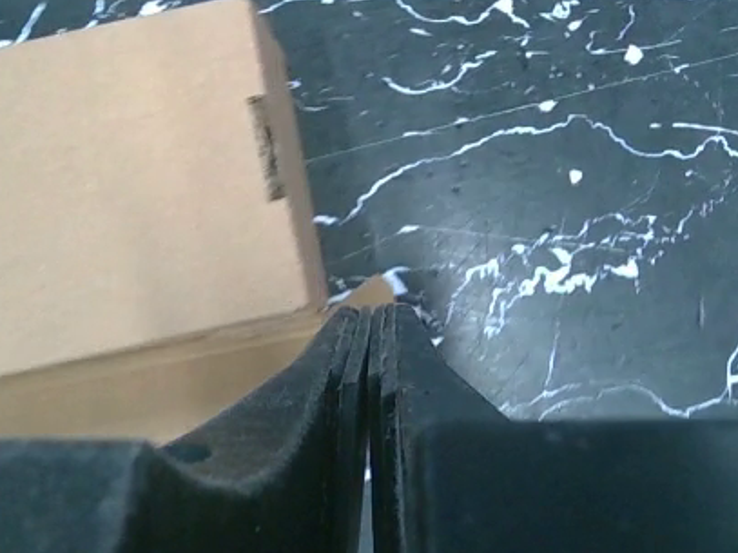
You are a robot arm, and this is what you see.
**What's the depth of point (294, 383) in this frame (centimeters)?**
Roughly 10.7 cm.

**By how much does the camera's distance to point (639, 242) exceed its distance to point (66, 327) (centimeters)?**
Roughly 4.2 cm.

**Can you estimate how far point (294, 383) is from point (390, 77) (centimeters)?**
Roughly 16.7 cm.

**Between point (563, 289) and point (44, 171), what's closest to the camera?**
Point (44, 171).

